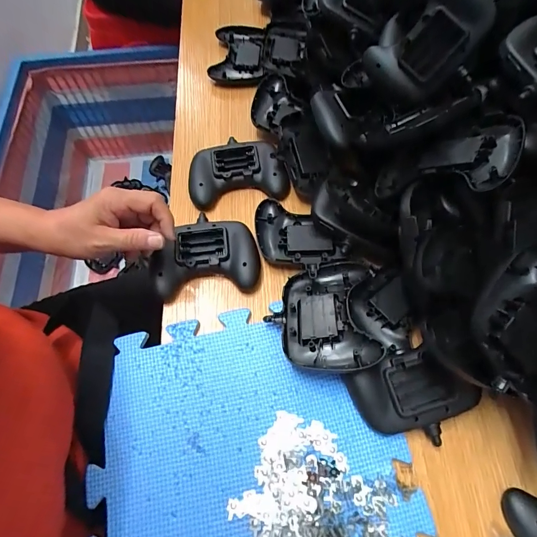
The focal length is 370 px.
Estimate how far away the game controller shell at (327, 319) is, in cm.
36.7
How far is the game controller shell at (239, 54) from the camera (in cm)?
54.5
